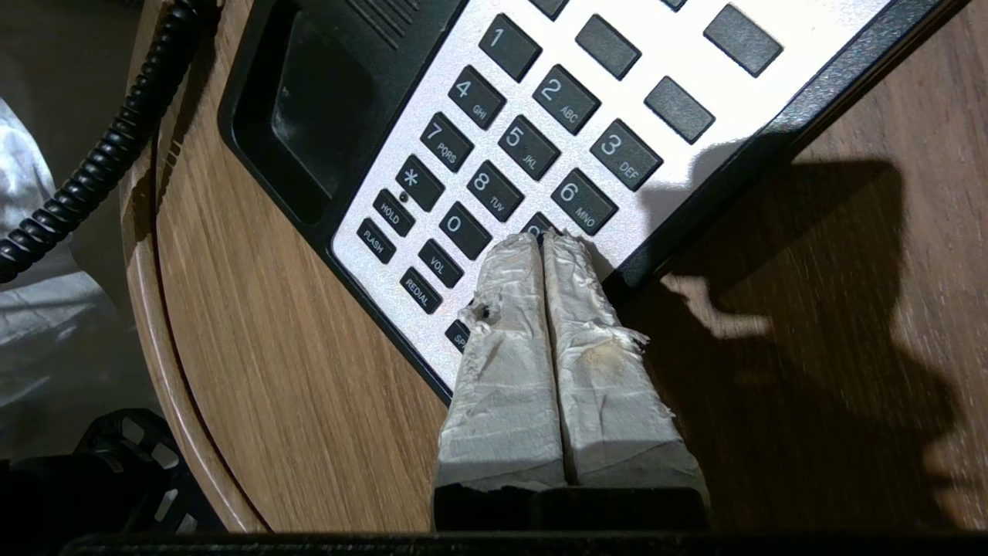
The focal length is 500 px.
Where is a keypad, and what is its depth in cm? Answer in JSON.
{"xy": [526, 145], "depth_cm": 12.0}
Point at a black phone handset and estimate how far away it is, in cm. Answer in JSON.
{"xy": [142, 106], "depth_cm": 21.3}
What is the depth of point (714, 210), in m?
0.106
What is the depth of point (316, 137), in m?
0.169
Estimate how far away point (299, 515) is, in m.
0.236
